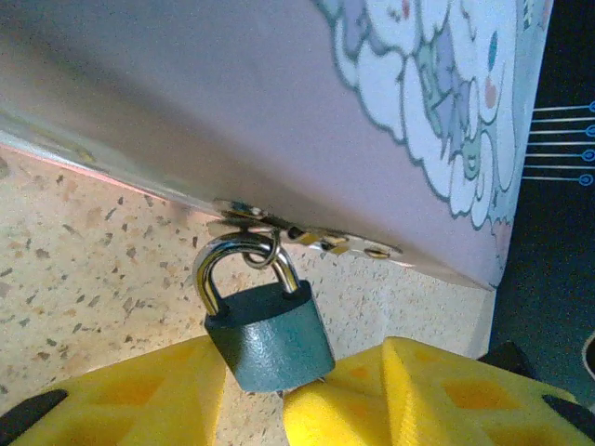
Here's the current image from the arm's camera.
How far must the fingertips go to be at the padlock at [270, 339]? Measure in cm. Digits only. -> 1.7
